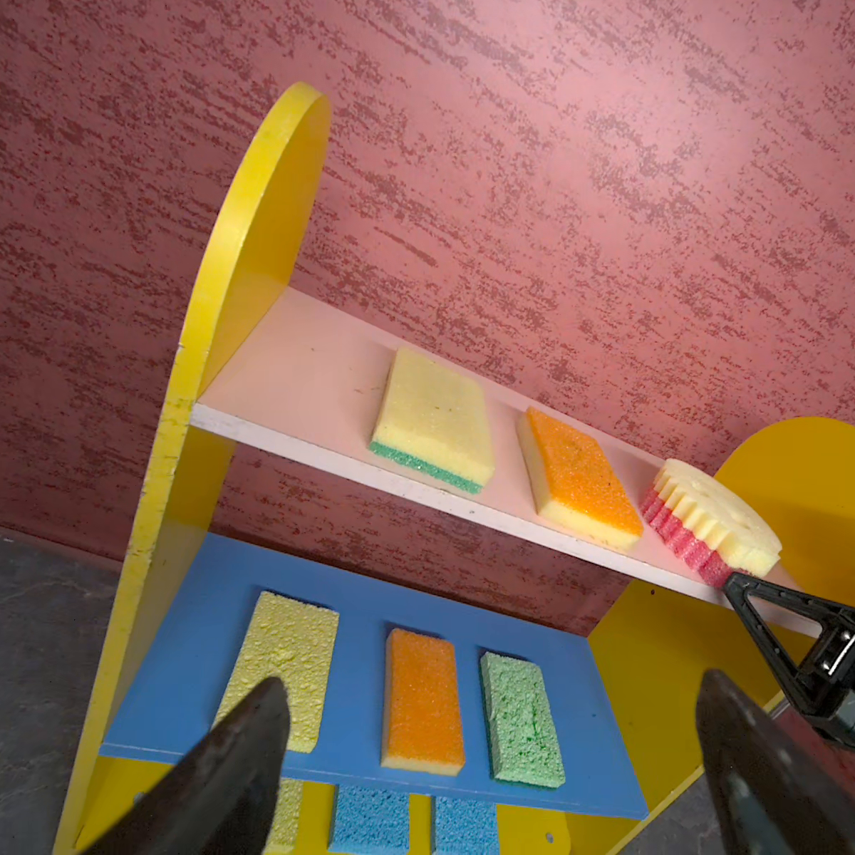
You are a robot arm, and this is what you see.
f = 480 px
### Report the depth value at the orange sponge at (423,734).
About 41.8 centimeters

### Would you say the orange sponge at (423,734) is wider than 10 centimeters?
No

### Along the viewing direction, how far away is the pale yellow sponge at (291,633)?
About 43.4 centimeters

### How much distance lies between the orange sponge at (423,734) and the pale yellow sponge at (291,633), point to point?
About 14.4 centimeters

